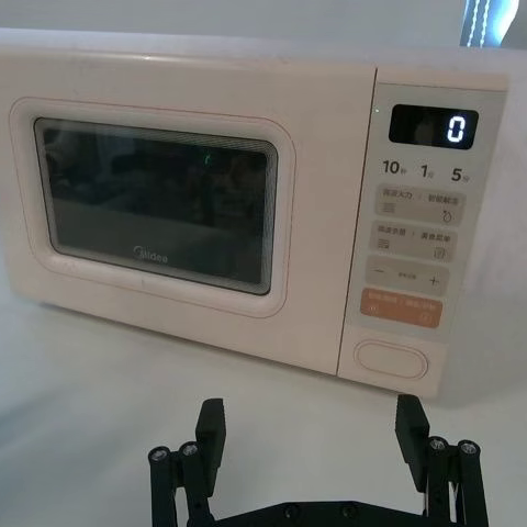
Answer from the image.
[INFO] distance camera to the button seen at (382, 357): 34.1 centimeters
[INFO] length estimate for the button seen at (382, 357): 5.6 centimeters
